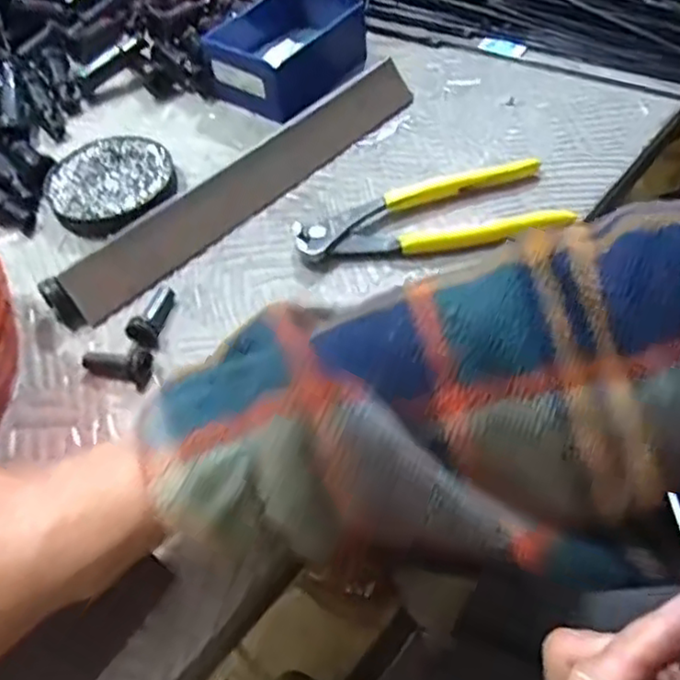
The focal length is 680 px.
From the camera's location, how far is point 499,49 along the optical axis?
0.550 meters

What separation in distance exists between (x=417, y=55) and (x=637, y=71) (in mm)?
170

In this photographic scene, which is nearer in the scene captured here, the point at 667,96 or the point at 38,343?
the point at 38,343

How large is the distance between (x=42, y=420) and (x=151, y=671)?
14.5 centimetres

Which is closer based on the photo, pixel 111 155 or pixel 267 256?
pixel 267 256

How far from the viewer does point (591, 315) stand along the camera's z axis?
0.241 metres

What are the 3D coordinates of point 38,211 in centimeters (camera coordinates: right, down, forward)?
(-20.6, -8.7, 46.0)

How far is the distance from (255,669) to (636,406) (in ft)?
2.664

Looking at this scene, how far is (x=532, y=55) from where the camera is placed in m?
0.539

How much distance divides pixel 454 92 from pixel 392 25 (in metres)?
0.118

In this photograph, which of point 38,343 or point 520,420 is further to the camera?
point 38,343

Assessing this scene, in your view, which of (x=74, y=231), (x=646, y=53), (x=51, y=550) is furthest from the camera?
(x=646, y=53)

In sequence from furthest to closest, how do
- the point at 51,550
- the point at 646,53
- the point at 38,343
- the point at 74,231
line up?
the point at 646,53 → the point at 74,231 → the point at 38,343 → the point at 51,550

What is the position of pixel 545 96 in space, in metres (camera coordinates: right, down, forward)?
(0.153, -0.181, 0.502)

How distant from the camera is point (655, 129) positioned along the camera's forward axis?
0.462 meters

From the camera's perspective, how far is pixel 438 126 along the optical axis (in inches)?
19.15

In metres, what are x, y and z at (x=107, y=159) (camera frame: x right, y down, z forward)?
(-0.163, -0.127, 0.475)

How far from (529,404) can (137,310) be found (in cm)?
24.2

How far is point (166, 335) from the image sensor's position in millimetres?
383

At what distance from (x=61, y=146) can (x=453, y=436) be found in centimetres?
41.9

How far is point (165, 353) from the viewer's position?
0.378m

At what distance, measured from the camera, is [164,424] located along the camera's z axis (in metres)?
0.242

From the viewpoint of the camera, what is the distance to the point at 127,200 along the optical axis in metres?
0.459
